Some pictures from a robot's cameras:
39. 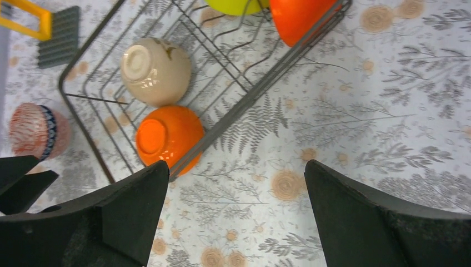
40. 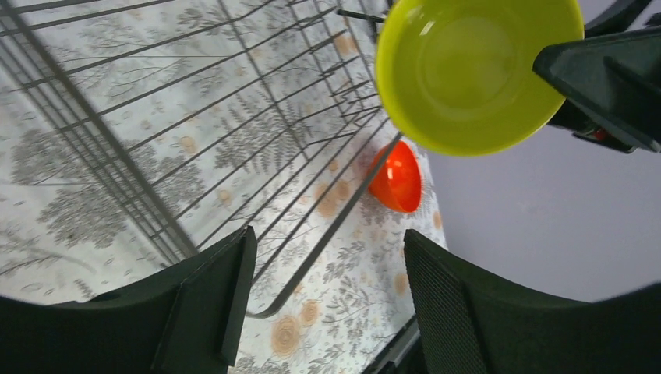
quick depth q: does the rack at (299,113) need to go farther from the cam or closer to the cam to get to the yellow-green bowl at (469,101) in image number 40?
closer
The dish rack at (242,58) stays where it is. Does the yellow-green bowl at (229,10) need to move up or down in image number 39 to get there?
down
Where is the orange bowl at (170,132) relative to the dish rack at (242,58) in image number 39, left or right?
left
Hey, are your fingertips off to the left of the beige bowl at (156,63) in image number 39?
no
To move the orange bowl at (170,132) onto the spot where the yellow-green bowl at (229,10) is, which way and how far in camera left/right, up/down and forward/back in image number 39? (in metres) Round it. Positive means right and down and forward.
+0.08, -0.16, -0.02
